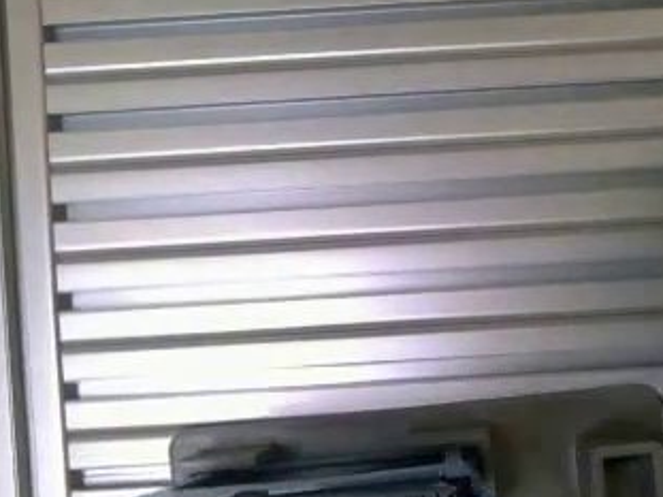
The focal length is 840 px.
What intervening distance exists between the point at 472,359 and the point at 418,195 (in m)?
0.076

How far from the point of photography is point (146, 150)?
396mm

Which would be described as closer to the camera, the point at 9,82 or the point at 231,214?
the point at 231,214

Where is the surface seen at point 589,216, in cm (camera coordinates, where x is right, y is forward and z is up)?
(11.4, 36.5, 1.4)

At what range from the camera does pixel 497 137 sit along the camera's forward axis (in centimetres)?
37.4

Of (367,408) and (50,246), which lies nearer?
(367,408)

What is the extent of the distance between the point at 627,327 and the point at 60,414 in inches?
10.09

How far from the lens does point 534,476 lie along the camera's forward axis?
350 mm

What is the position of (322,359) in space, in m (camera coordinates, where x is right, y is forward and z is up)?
(-0.003, 0.374, -0.050)

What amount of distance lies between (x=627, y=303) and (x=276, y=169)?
0.167 meters

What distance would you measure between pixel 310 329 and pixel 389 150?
3.41 inches

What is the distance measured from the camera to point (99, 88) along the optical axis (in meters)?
0.402

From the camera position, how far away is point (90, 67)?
404mm

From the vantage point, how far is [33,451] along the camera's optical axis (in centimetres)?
39.3

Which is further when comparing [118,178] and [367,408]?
[118,178]

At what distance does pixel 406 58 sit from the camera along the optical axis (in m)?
0.384

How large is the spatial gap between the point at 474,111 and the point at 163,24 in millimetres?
145

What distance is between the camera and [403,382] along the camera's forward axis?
36.8cm

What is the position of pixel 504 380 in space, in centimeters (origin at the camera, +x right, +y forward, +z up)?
(7.6, 36.2, -5.8)

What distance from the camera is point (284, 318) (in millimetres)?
378

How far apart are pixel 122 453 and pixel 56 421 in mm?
33
